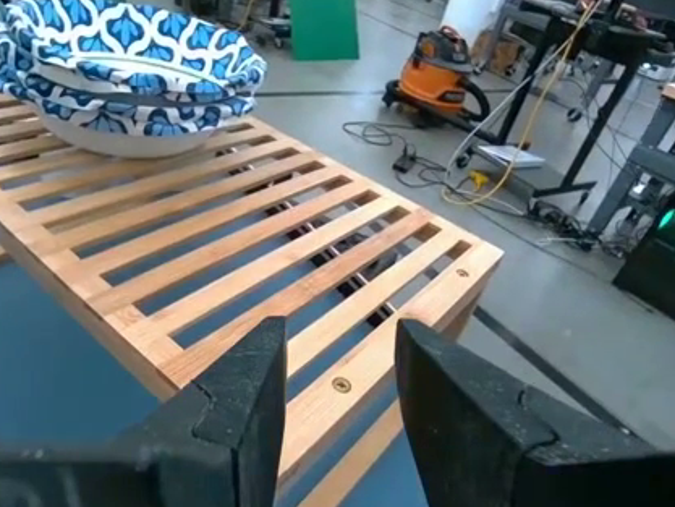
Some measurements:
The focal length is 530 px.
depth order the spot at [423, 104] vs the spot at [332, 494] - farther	The spot at [423, 104].
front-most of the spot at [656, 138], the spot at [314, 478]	The spot at [314, 478].
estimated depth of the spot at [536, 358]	2.09m.
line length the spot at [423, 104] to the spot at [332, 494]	4.00m.
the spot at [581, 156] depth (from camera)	3.24m.
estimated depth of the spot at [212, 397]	0.07m.
